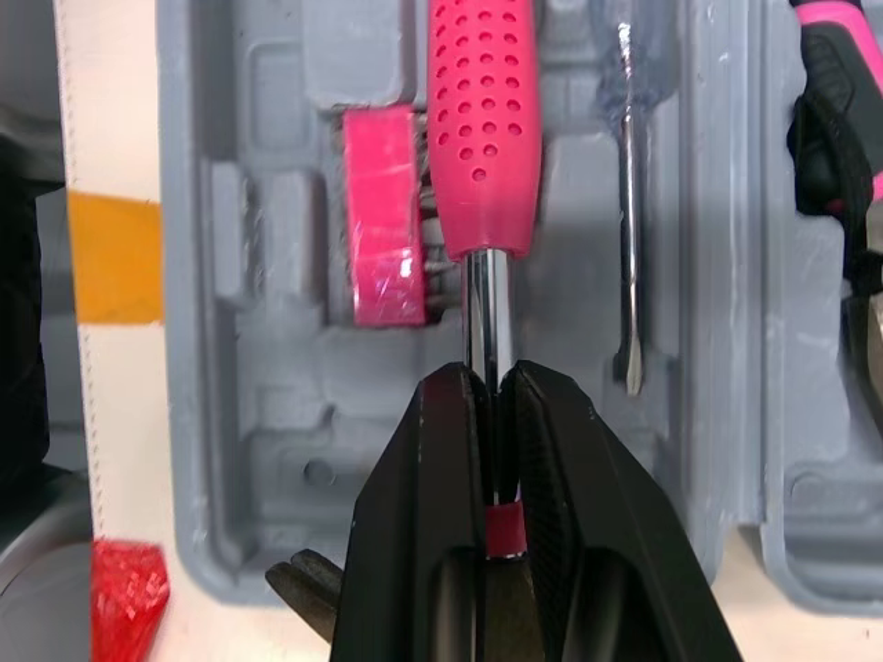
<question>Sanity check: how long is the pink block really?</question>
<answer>My estimate is 5 cm.</answer>
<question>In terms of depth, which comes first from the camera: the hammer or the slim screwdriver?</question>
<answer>Going with the hammer.</answer>
